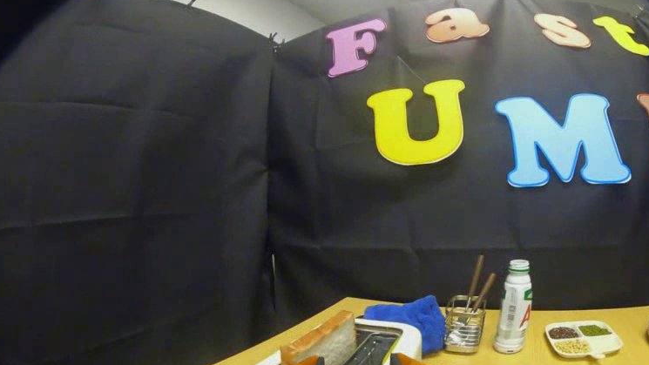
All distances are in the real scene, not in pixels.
Going straight from the spot at pixel column 137, row 346 to the spot at pixel column 309, row 287 covers 635mm.
The distance from the camera to the spot at pixel column 376, row 245 comes out to 786mm.
The distance between the lens and the spot at pixel column 309, row 129 is 989mm.
The direct distance between the spot at pixel column 309, row 129 and the spot at pixel column 376, row 245 works out to 509mm.
Looking through the camera, the spot at pixel column 137, row 346 is about 571mm away.
Seen from the camera, of the spot at pixel column 267, row 45 and the spot at pixel column 446, row 303 the further one is the spot at pixel column 267, row 45.
